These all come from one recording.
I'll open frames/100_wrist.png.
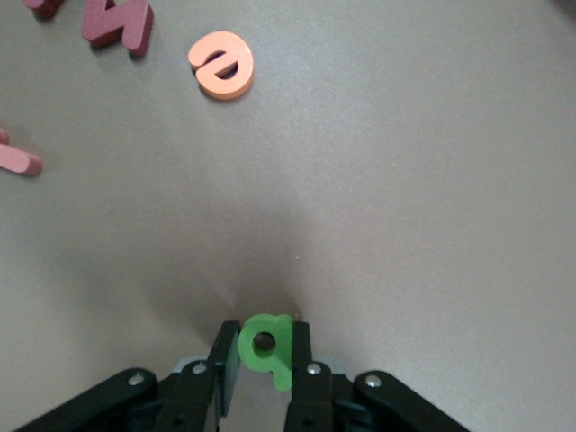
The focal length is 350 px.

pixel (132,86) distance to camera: 0.151 m
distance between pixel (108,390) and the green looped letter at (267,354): 0.066 m
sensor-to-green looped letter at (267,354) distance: 0.152 m
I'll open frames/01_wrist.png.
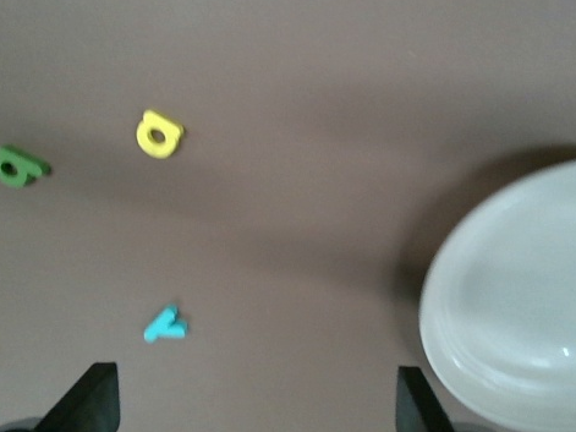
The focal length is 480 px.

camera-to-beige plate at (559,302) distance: 0.304 m
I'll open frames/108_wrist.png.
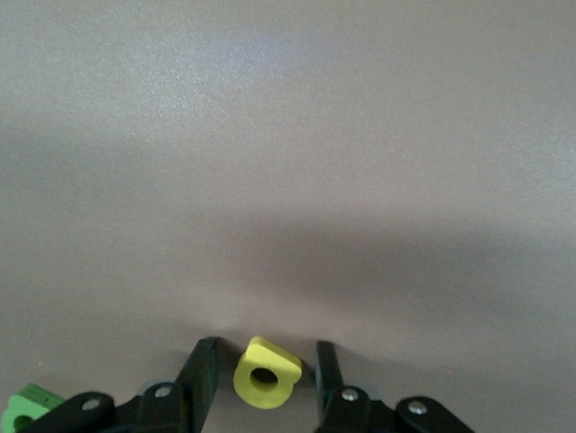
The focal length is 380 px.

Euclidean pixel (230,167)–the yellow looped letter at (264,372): 0.085 m
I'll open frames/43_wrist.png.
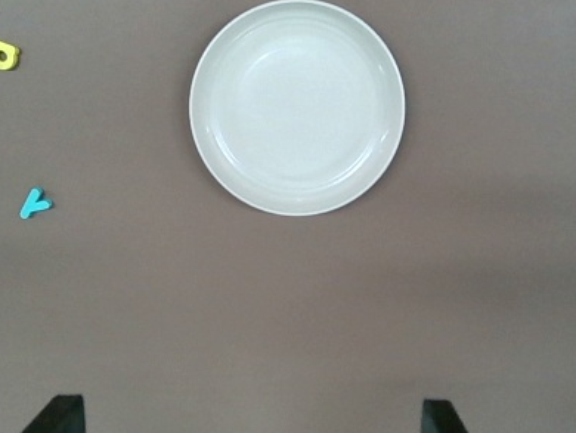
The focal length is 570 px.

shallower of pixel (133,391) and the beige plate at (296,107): the beige plate at (296,107)
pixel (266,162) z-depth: 0.554 m
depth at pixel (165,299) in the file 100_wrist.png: 0.157 m
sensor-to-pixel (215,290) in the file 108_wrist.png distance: 0.155 m
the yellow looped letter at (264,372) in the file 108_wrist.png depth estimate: 0.157 m
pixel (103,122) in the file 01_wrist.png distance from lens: 0.297 m
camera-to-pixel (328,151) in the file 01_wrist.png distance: 0.287 m
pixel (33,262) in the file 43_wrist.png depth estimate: 0.597 m
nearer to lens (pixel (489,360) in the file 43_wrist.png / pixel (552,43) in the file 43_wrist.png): pixel (552,43) in the file 43_wrist.png
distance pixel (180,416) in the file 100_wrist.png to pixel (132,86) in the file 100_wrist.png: 0.132 m
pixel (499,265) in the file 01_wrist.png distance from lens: 0.298 m
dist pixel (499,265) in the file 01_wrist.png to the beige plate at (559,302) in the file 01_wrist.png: 0.049 m
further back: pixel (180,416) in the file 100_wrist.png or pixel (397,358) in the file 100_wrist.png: pixel (397,358) in the file 100_wrist.png
